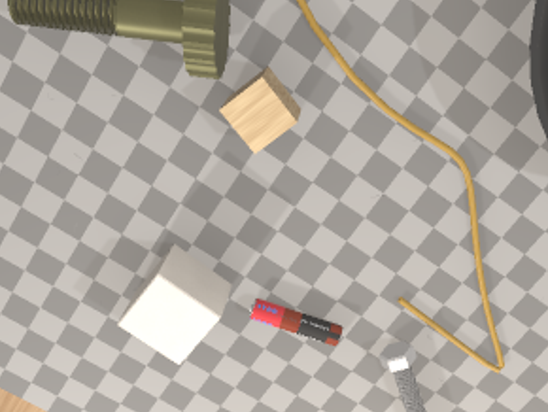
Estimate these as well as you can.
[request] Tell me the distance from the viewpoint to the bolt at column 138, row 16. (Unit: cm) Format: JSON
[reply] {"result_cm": 29.8}
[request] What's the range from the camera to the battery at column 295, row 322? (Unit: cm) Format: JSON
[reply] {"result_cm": 35.7}
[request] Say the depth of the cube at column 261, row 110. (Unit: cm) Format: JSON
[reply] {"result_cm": 31.0}
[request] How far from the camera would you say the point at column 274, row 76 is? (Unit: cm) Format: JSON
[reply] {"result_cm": 32.5}
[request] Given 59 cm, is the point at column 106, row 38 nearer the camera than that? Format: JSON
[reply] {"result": true}
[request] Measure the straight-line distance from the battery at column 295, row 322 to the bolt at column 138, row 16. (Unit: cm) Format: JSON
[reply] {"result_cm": 14.9}
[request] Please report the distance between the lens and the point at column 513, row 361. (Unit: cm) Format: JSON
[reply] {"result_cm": 36.3}
